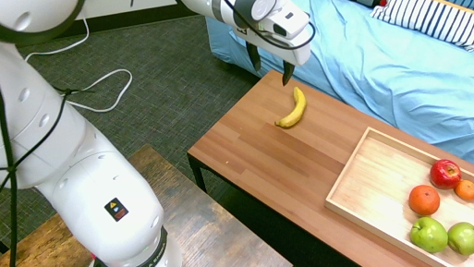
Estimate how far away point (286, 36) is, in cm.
75.4
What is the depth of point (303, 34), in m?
0.762
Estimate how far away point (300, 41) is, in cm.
75.9
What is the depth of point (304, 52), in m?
0.782
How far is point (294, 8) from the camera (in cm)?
75.9
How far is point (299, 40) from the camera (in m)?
0.756
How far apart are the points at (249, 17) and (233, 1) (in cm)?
4.0
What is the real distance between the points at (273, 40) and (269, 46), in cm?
2.9
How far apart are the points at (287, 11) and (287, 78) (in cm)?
18.5
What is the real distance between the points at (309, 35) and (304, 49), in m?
0.030
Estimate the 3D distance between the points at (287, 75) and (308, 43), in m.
0.117
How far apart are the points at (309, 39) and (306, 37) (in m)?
0.012
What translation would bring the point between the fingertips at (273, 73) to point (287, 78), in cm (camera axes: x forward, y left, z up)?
-3.6, -3.5, -1.3
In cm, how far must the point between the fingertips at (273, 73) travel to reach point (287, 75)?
5.9
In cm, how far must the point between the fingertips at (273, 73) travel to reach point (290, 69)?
6.7
